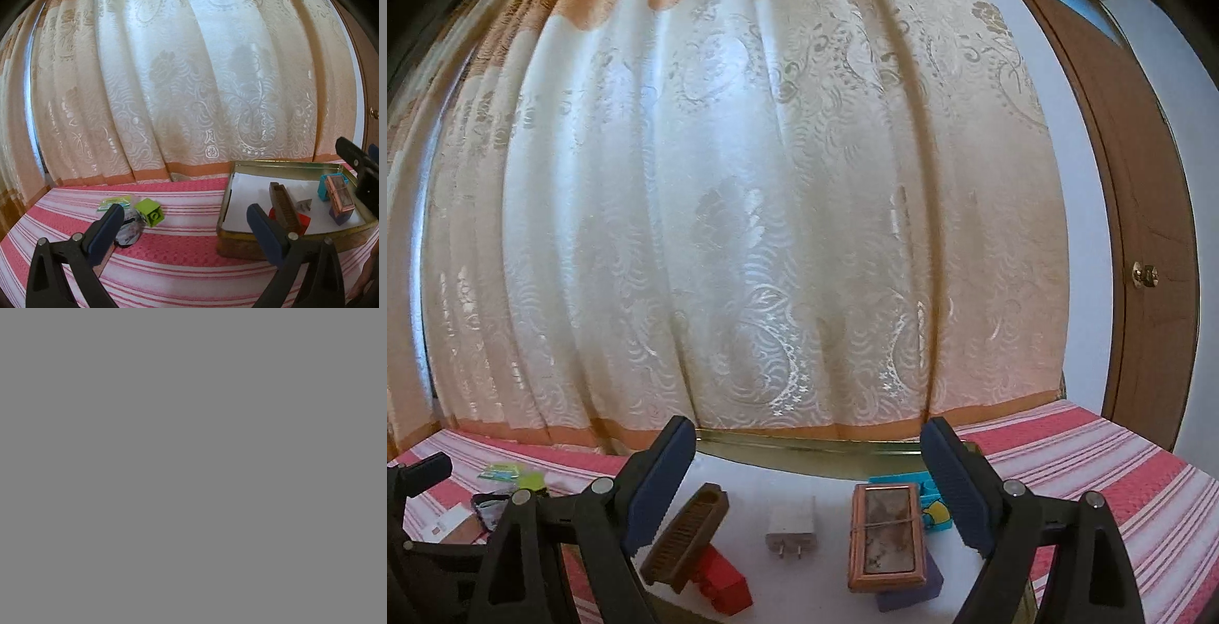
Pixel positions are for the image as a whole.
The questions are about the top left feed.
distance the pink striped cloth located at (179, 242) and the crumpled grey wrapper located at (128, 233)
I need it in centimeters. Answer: 7.6 centimeters
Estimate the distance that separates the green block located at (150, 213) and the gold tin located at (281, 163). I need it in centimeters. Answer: 28.0 centimeters
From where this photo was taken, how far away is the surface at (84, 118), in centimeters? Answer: 28.9 centimeters
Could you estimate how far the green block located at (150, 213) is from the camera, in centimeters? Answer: 22.2 centimeters
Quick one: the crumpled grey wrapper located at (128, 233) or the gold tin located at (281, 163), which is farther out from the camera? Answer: The gold tin
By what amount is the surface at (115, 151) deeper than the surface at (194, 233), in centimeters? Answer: 12.7 centimeters
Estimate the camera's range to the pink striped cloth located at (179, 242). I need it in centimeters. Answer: 18.7 centimeters
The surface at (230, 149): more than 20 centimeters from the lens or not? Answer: Yes
